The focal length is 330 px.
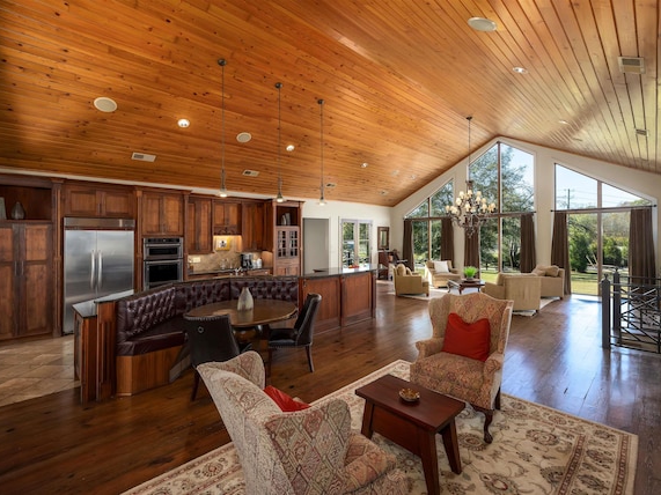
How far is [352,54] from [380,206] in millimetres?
7581

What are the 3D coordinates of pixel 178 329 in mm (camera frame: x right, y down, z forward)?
(-1809, 977, 4009)

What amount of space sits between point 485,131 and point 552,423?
26.2ft

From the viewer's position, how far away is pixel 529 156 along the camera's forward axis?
31.7 ft

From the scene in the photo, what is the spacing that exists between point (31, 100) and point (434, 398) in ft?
18.2

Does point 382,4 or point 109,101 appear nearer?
point 382,4

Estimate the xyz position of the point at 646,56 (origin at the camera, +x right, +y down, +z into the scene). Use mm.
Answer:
(2685, -1626, 2752)

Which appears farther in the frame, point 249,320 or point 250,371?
point 249,320

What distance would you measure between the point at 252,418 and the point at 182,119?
198 inches

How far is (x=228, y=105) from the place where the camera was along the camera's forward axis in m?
5.14

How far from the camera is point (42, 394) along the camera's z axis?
11.3ft

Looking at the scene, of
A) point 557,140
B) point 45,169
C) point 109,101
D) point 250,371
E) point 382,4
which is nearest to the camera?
point 250,371

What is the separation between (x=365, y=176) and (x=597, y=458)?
25.4 ft

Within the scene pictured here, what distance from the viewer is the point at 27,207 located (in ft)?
19.0

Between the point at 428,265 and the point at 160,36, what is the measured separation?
8.74 meters

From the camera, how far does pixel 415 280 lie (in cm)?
871

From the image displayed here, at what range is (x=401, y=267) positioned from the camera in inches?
349

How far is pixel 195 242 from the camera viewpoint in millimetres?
7227

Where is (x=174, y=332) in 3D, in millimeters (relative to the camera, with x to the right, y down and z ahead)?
(-1786, 976, 3842)

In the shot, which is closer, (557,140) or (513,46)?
(513,46)

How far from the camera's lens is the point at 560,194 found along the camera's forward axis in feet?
30.1

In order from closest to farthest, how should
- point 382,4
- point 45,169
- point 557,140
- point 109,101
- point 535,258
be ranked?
point 382,4, point 109,101, point 45,169, point 557,140, point 535,258

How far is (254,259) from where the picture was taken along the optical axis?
27.2 feet
